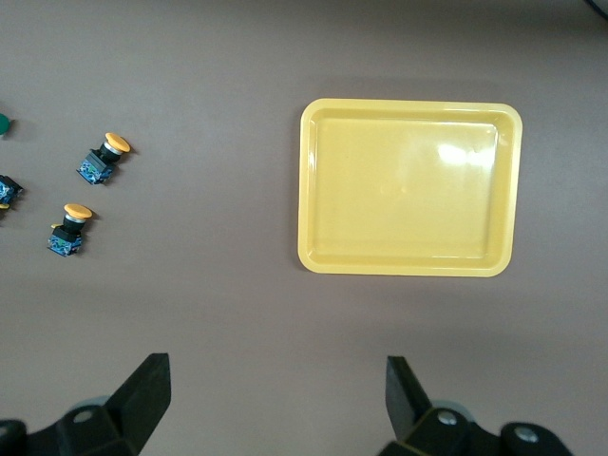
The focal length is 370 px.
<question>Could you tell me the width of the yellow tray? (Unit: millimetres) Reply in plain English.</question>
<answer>Around 333 mm across.</answer>
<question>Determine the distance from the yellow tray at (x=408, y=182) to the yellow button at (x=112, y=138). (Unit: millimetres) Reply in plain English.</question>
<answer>They're about 464 mm apart.</answer>
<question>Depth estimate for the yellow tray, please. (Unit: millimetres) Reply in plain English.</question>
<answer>Roughly 585 mm.</answer>
